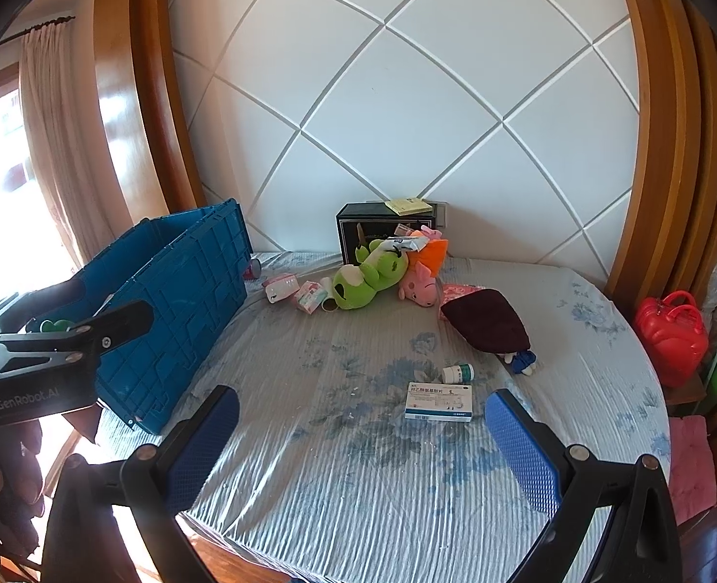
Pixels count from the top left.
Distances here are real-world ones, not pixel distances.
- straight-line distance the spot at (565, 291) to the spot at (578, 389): 14.2 inches
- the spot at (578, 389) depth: 18.6 inches
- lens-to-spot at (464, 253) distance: 37.0 inches
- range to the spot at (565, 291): 28.6 inches
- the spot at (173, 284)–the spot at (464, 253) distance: 33.1 inches
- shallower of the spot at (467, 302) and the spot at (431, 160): The spot at (467, 302)
